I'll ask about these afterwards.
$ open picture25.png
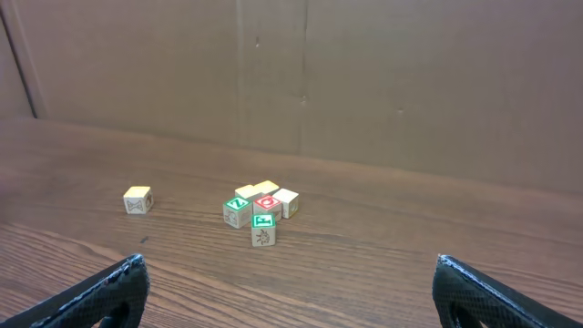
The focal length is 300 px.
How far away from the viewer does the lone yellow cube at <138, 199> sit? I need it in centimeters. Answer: 43.2 centimeters.
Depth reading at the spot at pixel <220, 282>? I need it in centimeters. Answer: 32.9 centimeters.
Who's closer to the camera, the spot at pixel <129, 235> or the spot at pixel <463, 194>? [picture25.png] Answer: The spot at pixel <129, 235>.
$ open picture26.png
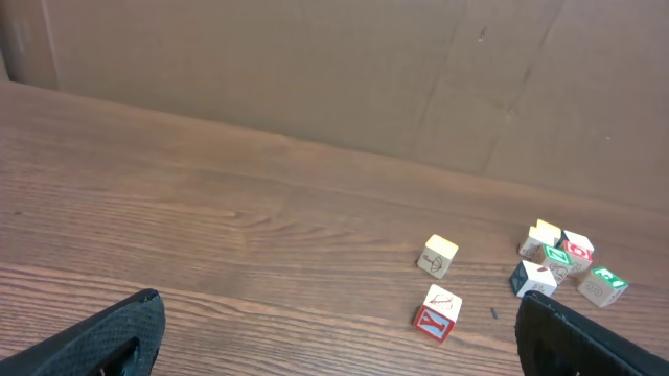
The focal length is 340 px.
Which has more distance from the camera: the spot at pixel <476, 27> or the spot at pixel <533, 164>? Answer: The spot at pixel <533, 164>.
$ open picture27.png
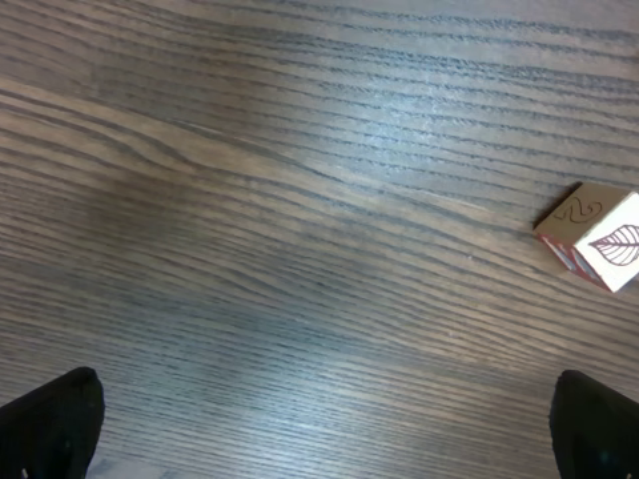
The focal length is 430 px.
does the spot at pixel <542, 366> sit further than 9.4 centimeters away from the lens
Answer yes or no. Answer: Yes.
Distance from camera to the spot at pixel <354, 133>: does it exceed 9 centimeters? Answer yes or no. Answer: Yes.
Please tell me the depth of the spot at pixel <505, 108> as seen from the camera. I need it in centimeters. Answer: 18.0 centimeters.
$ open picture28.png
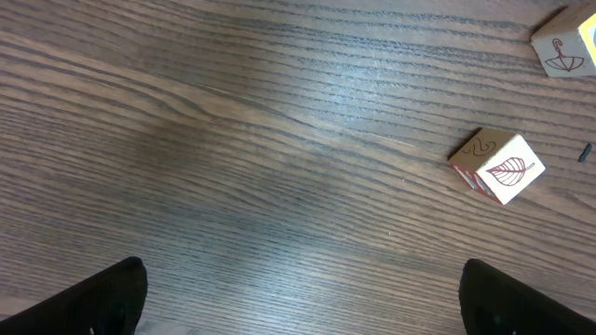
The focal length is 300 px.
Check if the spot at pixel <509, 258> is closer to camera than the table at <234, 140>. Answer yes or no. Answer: No.
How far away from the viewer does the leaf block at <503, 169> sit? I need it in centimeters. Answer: 16.6 centimeters.
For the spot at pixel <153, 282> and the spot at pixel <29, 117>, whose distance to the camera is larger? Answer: The spot at pixel <153, 282>.
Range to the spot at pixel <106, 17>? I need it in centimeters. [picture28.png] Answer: 16.0 centimeters.
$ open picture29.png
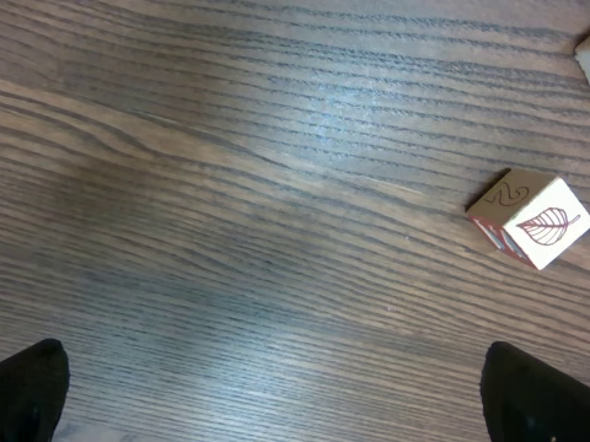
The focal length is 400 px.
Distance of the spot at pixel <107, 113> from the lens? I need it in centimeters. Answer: 16.8 centimeters.
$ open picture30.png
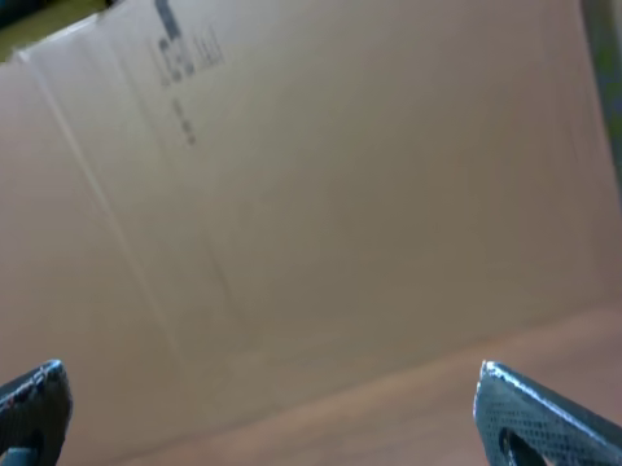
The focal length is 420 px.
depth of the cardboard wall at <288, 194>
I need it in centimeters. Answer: 69.1 centimeters.
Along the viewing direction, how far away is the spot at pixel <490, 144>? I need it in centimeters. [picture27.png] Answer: 18.3 centimeters.
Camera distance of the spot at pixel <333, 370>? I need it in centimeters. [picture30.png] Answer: 77.5 centimeters.
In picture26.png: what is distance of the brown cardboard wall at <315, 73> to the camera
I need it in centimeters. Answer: 54.6 centimeters.
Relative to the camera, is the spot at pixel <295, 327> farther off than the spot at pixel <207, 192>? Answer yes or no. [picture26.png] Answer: No.
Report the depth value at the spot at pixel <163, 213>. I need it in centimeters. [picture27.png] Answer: 18.0 centimeters.
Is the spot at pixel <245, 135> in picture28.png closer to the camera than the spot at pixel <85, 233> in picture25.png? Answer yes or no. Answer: Yes.
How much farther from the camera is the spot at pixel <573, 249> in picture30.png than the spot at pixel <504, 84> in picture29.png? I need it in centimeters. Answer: 54.5 centimeters.
